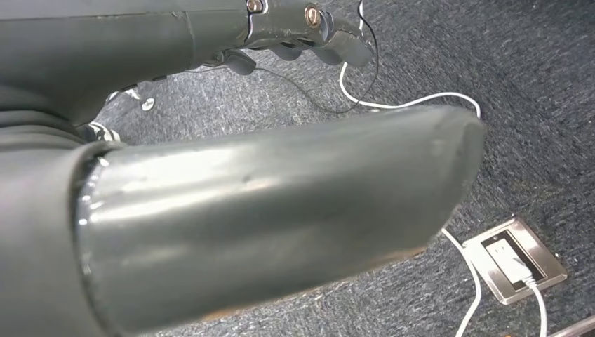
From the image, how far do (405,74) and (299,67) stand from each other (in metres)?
0.322

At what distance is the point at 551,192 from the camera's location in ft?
1.948

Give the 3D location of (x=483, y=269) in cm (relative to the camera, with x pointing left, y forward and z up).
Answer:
(-35.3, 57.2, -18.8)

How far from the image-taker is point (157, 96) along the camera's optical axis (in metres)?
1.116

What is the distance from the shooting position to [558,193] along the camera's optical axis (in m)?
0.589

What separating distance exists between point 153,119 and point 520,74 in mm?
1103

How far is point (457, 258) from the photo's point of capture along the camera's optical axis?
596 mm

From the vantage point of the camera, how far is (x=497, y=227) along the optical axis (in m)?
0.596

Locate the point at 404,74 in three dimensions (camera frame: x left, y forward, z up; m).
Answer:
(-0.284, 0.804, 0.255)

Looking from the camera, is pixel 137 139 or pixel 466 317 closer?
pixel 466 317

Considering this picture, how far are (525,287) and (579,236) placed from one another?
0.457 feet

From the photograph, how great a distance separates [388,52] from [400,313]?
26.24 inches

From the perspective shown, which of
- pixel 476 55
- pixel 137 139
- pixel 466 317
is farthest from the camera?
pixel 137 139

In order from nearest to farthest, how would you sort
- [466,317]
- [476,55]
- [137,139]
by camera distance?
[466,317] → [476,55] → [137,139]

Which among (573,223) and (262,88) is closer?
(573,223)

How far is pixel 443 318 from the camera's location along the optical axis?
1.849 ft

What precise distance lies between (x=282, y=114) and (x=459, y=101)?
1.556 ft

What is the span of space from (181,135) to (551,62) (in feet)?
3.379

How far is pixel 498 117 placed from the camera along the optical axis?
68.5 cm

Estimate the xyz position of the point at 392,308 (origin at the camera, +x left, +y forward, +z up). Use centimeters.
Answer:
(-18.7, 59.5, -27.1)

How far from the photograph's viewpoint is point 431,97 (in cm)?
75.4

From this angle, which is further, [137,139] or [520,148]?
[137,139]

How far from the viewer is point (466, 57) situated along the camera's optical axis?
0.771 metres
